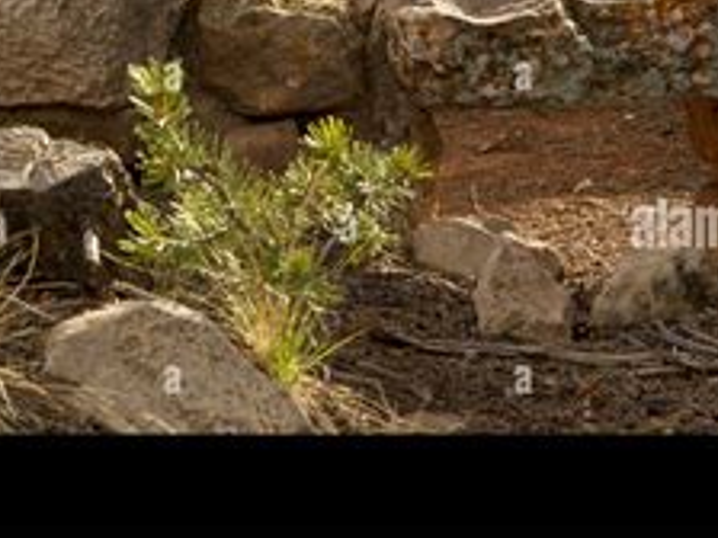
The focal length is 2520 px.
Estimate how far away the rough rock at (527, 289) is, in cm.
544.9
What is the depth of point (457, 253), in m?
5.83
